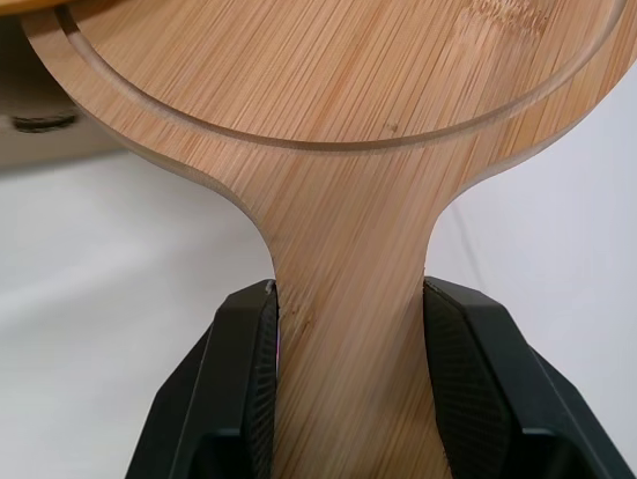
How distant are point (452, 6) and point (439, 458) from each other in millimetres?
110

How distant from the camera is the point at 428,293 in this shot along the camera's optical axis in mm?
92

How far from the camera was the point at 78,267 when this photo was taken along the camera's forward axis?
181mm

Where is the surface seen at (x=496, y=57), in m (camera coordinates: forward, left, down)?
(0.116, -0.045, -0.046)

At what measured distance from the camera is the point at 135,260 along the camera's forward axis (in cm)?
19.1

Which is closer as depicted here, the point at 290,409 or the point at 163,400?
the point at 163,400

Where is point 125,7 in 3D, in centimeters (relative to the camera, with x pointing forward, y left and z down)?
(12.0, 5.1, -6.2)

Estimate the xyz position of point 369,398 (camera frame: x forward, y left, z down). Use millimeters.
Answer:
(88, -10, 31)

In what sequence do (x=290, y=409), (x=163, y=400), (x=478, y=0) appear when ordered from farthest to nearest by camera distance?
1. (x=478, y=0)
2. (x=290, y=409)
3. (x=163, y=400)

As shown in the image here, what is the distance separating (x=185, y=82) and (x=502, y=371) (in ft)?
0.318

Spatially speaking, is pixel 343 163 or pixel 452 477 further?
pixel 343 163

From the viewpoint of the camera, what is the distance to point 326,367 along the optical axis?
9.1 cm

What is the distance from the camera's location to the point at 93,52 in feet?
0.380

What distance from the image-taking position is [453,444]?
0.251 ft

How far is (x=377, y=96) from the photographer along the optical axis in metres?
0.113

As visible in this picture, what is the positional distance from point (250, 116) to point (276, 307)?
0.047 m

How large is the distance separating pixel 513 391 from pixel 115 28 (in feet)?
0.407

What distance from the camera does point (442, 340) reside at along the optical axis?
8.3 centimetres

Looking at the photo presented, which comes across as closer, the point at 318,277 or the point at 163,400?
the point at 163,400

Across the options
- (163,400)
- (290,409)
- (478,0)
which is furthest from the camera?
(478,0)

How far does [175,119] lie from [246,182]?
0.026 metres

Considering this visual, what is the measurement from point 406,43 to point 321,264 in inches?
2.50

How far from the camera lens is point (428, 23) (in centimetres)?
11.9
